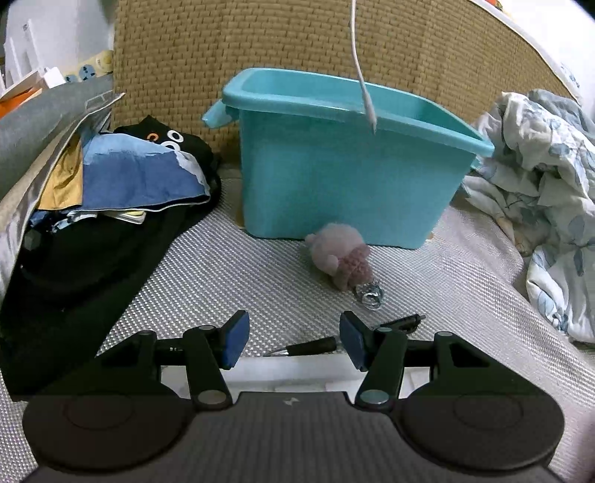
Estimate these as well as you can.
Estimate the distance between the camera and point (230, 154). Measure in meters. Leave out the unit.
0.440
I'm wondering how far point (64, 237) is from point (316, 379). Measure in meters. Leave out the unit.
0.245
Camera-to-point (306, 163) range (meters)? Leave out the unit.
0.228
how far is point (510, 117) from point (386, 346) in real life
Measure in meters. Leave out the unit.
0.426
From the camera's point of view, which is nearer: point (64, 237) or point (108, 153)?
point (64, 237)
